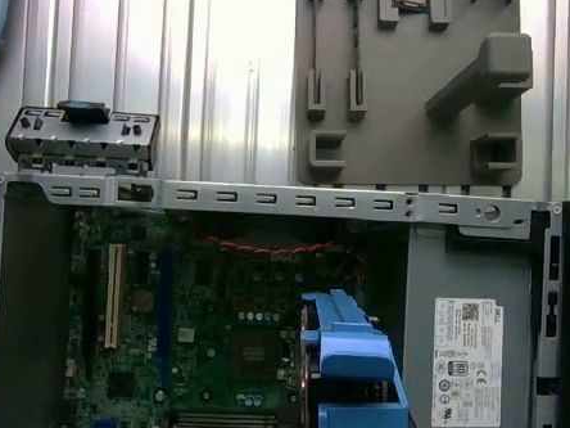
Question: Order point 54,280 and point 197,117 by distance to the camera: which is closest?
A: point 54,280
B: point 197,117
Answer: A

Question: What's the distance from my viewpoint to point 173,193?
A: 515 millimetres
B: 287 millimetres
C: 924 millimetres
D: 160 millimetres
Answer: B

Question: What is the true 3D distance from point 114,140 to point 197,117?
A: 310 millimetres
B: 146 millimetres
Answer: B

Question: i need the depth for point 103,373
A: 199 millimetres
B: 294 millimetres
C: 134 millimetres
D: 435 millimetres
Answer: D

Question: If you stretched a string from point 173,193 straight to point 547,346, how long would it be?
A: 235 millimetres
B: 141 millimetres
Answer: A

